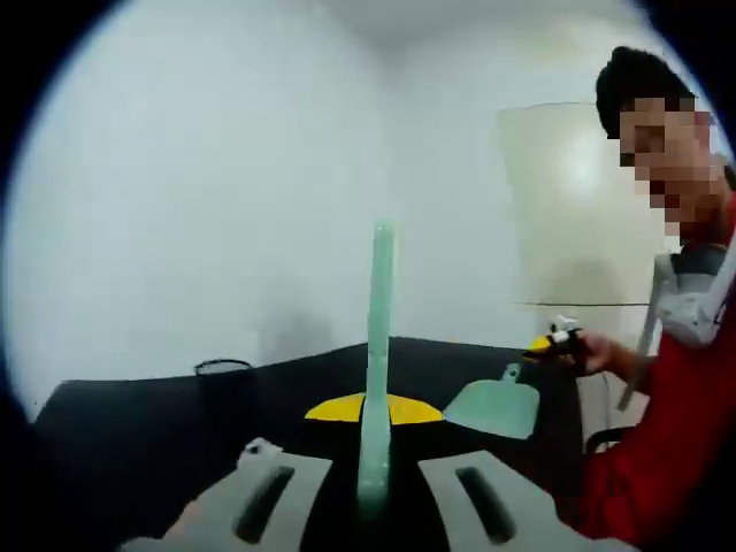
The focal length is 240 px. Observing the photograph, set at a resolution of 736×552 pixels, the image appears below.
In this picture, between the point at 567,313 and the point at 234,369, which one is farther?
the point at 567,313

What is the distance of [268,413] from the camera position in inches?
13.06

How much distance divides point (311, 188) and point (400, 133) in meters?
0.608

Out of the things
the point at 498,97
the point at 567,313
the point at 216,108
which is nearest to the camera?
the point at 216,108

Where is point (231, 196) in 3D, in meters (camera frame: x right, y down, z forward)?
(-0.360, -0.218, 0.503)

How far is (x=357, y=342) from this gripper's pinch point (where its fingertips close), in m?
0.753

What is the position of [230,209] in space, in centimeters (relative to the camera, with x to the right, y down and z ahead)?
(-36.0, -18.2, 50.6)

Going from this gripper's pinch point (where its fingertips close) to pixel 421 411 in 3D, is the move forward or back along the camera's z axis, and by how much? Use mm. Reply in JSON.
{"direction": "back", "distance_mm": 38}

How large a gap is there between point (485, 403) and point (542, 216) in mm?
625

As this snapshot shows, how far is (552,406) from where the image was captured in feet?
0.976

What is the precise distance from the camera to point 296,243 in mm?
664

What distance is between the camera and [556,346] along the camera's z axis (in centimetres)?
35.9

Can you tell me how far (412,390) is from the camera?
0.450m

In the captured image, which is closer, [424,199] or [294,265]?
[294,265]

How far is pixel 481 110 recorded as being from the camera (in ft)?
2.419

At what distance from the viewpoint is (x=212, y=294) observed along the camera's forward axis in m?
0.482

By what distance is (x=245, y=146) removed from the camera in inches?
20.07

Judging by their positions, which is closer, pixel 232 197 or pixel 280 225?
pixel 232 197

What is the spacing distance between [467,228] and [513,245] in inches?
7.23

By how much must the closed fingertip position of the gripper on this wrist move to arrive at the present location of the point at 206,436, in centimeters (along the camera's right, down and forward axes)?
(-23.2, 16.2, 9.9)

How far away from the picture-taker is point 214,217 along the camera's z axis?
1.558ft

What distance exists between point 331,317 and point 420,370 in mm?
338

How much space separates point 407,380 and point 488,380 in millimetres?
183

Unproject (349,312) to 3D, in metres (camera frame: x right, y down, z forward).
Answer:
(-0.091, 0.100, 0.829)

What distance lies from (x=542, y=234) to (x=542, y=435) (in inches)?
25.23

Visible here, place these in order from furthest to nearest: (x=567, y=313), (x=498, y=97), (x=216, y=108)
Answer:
(x=498, y=97) → (x=567, y=313) → (x=216, y=108)

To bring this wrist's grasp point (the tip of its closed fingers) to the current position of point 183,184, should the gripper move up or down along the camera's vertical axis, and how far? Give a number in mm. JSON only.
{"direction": "up", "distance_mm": 281}
